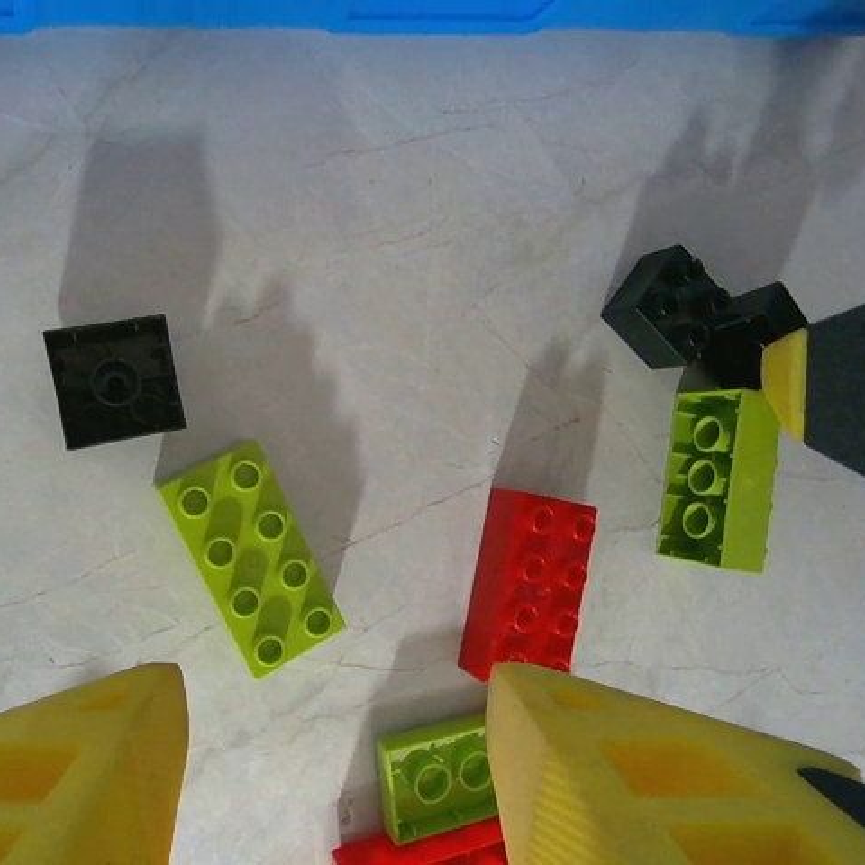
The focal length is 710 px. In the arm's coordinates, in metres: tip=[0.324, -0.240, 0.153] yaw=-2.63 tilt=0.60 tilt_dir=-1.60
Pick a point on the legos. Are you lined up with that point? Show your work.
Legos: pixel (249, 555)
Where the gripper would land if it went straight down: (201, 578)
Error right in the image: about 0.014 m
Error up in the image: about 0.006 m
Image right, in the arm's axes = (cos(yaw), sin(yaw)) = (cos(-2.63), sin(-2.63)) = (-0.872, -0.490)
Image up, in the arm's axes = (-sin(yaw), cos(yaw)) = (0.490, -0.872)
Move = error right * image right + error up * image up = 0.014 * (-0.872, -0.490) + 0.006 * (0.490, -0.872) = (-0.009, -0.012) m
New position = tip + move = (0.324, -0.240) + (-0.009, -0.012) = (0.315, -0.252) m
Length of the move = sqrt((-0.009)^2 + (-0.012)^2) = 0.015 m
Lined up (within 0.02 m)? 0.015 < 0.02, so yes
